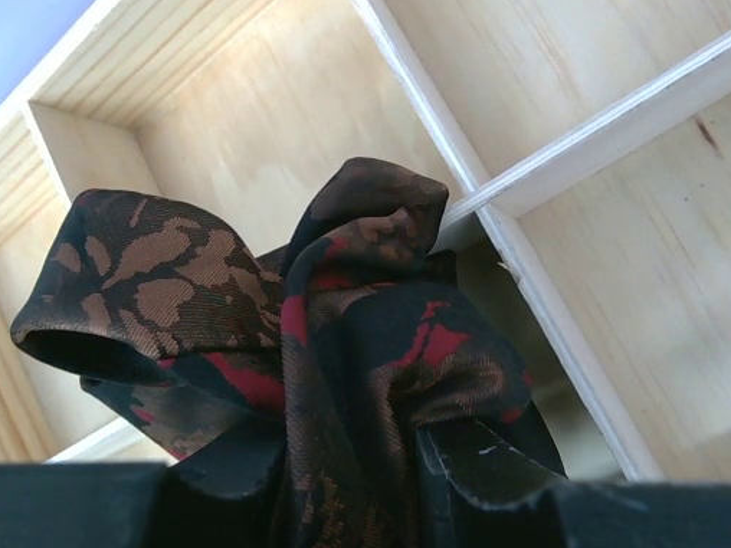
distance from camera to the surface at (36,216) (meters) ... 0.240
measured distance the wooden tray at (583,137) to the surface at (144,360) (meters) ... 0.110
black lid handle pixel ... Black lid handle not found
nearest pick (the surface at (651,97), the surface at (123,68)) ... surface at (651,97)
